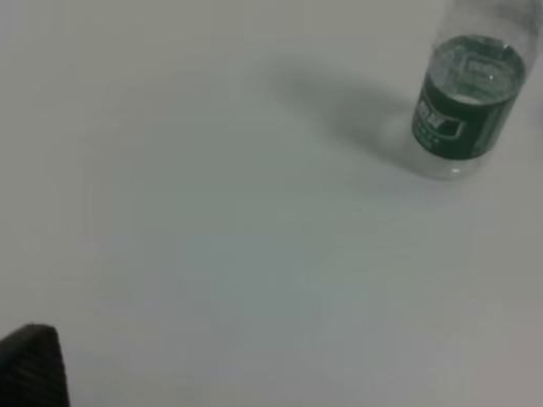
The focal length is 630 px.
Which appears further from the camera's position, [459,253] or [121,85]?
[121,85]

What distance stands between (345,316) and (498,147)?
0.177 meters

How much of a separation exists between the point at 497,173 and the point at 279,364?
0.670 ft

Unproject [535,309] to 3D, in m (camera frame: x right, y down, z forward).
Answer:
(0.152, 0.061, 0.364)

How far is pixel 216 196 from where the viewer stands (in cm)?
40.9

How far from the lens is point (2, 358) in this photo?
0.104 meters

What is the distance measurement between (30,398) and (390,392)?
25.2 cm

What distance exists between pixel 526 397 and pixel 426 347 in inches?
2.20

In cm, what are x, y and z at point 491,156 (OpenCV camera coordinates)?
(15.1, -3.2, 43.4)

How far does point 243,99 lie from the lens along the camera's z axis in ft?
1.527

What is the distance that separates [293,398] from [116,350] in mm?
98

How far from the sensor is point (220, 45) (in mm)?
504

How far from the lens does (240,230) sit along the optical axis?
1.288 feet

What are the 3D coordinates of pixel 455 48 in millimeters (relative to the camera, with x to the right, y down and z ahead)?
(99, -83, 340)

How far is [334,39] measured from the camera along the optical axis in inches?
20.12

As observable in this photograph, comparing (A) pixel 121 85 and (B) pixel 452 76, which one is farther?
(A) pixel 121 85

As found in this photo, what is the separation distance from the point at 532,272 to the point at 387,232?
0.089 meters

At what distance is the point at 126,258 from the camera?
1.237 ft

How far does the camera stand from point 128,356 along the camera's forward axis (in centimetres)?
33.7

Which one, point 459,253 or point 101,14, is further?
point 101,14

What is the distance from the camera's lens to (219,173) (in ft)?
1.382
